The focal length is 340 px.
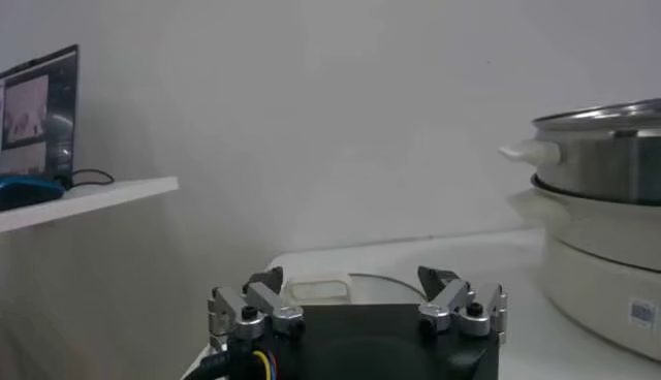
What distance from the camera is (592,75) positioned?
59.0cm

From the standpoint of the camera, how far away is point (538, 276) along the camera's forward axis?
47.7 centimetres

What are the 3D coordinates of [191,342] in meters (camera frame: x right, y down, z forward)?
(-0.352, 0.371, 0.858)

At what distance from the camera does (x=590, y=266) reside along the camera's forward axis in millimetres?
322

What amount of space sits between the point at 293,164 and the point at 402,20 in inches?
13.39

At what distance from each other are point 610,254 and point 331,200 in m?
0.484

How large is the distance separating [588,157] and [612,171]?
24mm

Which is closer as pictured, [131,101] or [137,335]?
[131,101]

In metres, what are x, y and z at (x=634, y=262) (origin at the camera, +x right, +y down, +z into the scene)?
(0.258, 0.057, 0.287)

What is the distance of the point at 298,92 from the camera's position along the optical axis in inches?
26.46

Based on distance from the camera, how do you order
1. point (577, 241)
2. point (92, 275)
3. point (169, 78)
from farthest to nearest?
point (92, 275) → point (169, 78) → point (577, 241)

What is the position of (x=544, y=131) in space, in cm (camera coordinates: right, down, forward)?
(22.3, -6.7, 35.2)

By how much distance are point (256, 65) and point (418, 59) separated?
1.025ft

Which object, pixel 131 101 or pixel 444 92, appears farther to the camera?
pixel 131 101

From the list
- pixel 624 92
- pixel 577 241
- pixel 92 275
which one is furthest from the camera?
pixel 92 275

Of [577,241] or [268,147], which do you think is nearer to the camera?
[577,241]

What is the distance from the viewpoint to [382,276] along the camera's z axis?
565 mm

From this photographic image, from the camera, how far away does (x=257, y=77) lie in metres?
0.677

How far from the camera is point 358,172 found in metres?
0.693

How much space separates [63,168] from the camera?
0.586m

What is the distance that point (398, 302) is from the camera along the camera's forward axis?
1.555 ft

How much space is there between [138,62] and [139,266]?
471mm

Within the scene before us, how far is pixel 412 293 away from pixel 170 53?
0.652m
